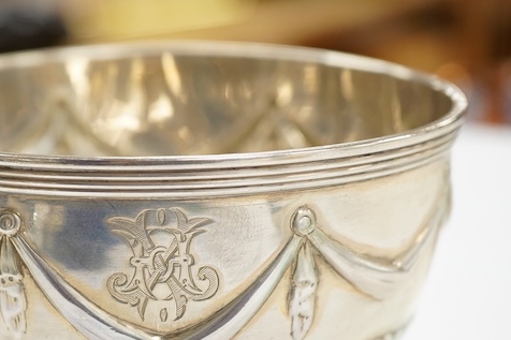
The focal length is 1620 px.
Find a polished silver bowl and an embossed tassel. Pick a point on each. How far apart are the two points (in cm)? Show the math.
Polished silver bowl: pixel (161, 240), depth ~ 31.8 cm
Embossed tassel: pixel (11, 290), depth ~ 32.9 cm
Offset in the image plane ~ 3.2 cm
Depth offset = 32.9 - 31.8 = 1.1 cm
Distance = sqrt(offset in the image plane**2 + depth offset**2) = sqrt(3.2**2 + 1.1**2) = 3.4 cm
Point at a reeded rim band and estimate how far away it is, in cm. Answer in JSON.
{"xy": [163, 166], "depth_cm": 31.0}
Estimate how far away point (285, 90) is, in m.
0.45
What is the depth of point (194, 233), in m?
0.32
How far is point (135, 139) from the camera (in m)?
0.47
